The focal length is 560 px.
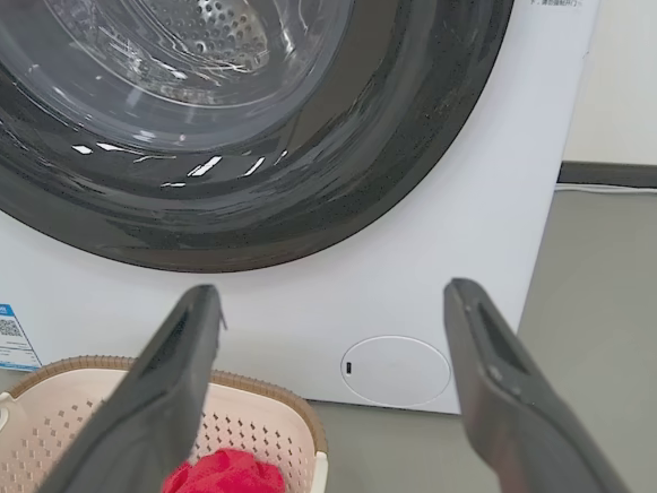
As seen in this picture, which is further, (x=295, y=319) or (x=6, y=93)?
(x=295, y=319)

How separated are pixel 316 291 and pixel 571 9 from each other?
29.9cm

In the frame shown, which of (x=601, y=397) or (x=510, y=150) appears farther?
(x=601, y=397)

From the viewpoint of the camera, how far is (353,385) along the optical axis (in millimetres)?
576

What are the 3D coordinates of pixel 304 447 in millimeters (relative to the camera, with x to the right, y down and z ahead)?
(-20, 165, 465)

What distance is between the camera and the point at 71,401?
19.97 inches

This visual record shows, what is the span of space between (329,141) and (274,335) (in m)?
0.23

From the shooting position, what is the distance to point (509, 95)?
363 millimetres

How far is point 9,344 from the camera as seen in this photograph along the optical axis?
0.62 meters

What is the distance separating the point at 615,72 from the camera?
2.616 feet

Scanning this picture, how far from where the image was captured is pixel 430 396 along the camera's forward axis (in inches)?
22.54

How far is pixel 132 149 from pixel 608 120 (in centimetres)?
73.5

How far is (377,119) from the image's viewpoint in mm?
366

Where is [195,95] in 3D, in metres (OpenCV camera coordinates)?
(-0.104, -0.117, 0.421)

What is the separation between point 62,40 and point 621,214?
821mm

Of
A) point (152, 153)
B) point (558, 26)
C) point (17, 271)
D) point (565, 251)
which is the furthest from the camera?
point (565, 251)

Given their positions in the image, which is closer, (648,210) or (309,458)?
(309,458)

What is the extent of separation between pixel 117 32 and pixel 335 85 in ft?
0.58

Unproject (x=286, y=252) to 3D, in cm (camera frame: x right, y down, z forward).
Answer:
(-3.4, 0.6, 44.5)

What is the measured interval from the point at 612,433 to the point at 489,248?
0.29m

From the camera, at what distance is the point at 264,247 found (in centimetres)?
44.5

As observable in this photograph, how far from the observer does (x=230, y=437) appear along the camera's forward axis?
1.674 ft

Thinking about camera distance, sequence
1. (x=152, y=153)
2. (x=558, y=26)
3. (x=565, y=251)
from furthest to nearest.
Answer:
(x=565, y=251) > (x=152, y=153) > (x=558, y=26)
